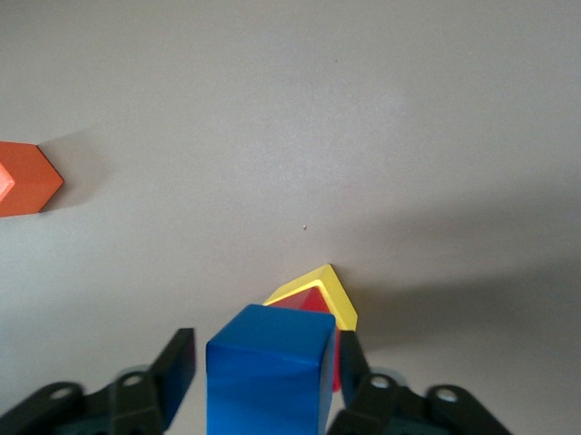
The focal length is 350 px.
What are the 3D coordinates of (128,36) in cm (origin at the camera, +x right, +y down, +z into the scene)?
(-14.3, -15.9, 30.4)

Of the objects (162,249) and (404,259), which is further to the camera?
(162,249)

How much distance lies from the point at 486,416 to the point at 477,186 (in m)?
0.190

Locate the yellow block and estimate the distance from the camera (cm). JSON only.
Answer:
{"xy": [338, 296], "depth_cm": 25.6}

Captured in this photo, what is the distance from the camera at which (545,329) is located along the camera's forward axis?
0.250 m

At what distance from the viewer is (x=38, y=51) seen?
32.8 cm

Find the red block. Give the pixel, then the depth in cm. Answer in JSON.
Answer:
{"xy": [316, 300], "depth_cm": 22.6}

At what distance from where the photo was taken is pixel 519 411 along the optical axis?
260mm

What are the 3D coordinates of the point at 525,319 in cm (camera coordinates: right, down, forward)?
(16.8, 7.3, 25.2)

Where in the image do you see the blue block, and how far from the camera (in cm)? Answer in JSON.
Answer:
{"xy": [264, 362], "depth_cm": 13.4}

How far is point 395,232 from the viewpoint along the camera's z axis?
0.268 meters

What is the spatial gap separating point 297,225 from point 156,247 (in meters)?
0.135

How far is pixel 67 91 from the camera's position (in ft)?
1.068

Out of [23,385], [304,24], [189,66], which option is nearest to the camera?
[304,24]

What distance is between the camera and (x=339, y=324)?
9.26 inches

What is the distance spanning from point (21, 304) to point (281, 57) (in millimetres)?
368

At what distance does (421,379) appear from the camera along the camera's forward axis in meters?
0.276

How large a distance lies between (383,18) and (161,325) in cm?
32.1

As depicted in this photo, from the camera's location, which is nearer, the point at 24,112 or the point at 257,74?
the point at 257,74

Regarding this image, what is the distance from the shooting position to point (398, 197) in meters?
0.264
